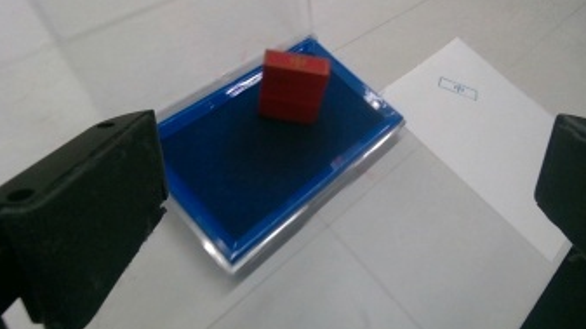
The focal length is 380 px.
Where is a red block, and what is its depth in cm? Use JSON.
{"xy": [294, 84], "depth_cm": 19.4}
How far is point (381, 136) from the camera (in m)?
0.224
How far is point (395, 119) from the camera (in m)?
0.232
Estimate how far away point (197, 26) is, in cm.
25.7
